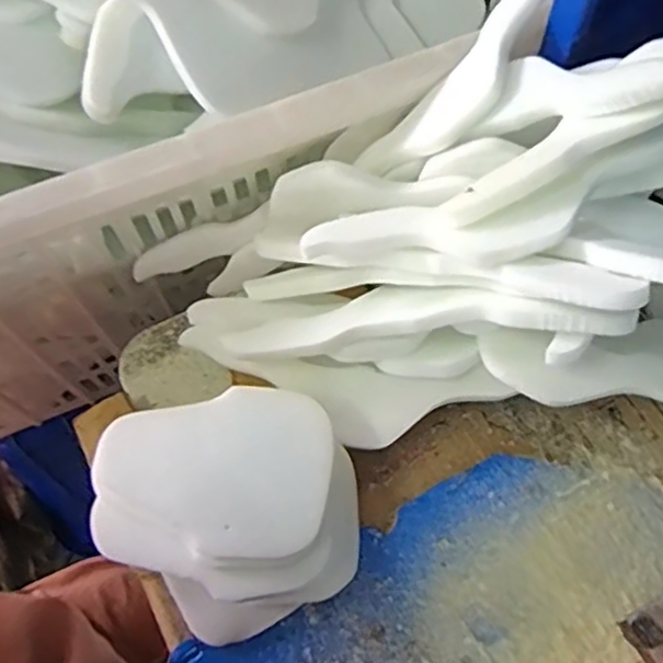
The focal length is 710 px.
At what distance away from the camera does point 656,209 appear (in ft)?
1.583

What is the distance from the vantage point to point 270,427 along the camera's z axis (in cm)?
43.1

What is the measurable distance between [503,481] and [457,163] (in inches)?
8.47

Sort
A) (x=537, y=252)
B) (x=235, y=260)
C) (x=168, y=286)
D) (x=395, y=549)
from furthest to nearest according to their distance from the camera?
(x=168, y=286) > (x=235, y=260) > (x=395, y=549) > (x=537, y=252)

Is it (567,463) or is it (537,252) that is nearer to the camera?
(537,252)

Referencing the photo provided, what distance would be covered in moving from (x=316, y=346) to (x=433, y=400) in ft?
0.286

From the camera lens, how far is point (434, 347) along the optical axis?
48.3 centimetres

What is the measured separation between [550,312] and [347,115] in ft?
0.663

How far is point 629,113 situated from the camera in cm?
41.1

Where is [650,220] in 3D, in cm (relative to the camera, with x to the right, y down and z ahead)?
(21.4, -7.4, 47.8)

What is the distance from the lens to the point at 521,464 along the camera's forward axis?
1.580 ft

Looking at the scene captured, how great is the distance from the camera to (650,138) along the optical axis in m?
0.428

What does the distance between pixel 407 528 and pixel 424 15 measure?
0.471m

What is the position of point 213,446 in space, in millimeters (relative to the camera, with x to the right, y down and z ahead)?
(-72, 70, 430)

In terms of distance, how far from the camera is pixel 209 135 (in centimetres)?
48.2

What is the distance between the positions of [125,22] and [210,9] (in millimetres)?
64

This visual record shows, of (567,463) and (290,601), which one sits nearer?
(290,601)

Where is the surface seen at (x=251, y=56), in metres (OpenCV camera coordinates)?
(-0.061, -0.212, 0.550)

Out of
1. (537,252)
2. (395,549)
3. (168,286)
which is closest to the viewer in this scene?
(537,252)

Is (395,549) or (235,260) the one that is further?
(235,260)

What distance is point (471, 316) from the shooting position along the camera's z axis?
0.448 m

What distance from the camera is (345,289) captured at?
1.622 ft

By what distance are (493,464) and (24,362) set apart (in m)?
0.460
